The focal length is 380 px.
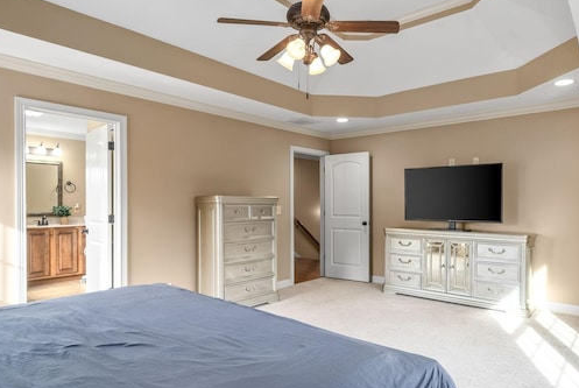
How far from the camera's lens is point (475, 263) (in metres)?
4.56

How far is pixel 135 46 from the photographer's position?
3529 millimetres

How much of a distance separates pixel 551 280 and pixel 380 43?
11.4 feet

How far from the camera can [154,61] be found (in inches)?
144

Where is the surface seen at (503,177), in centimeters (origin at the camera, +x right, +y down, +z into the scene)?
(279, -21, 483)

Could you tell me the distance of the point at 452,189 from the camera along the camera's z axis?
16.5 ft

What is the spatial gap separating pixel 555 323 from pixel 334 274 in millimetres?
3246

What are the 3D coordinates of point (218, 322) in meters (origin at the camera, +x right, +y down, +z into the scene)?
(-0.32, 0.58, 1.73)

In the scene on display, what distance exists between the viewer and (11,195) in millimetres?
3344

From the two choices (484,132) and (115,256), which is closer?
(115,256)

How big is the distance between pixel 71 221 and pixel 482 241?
6.55 metres

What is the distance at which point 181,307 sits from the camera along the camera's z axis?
2015 mm

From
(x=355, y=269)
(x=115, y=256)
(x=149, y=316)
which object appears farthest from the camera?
(x=355, y=269)

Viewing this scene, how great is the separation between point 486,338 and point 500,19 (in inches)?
121

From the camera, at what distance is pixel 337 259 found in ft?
21.0

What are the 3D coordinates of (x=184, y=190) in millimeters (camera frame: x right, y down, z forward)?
(-1222, -36, 4581)

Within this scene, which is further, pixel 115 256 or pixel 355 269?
pixel 355 269

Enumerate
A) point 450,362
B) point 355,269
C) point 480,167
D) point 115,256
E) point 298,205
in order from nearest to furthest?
1. point 450,362
2. point 115,256
3. point 480,167
4. point 355,269
5. point 298,205

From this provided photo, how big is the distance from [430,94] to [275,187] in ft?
8.14

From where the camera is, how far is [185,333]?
159cm

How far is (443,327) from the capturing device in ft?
12.5

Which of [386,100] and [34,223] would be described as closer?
[386,100]

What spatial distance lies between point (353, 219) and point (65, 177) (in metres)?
5.19
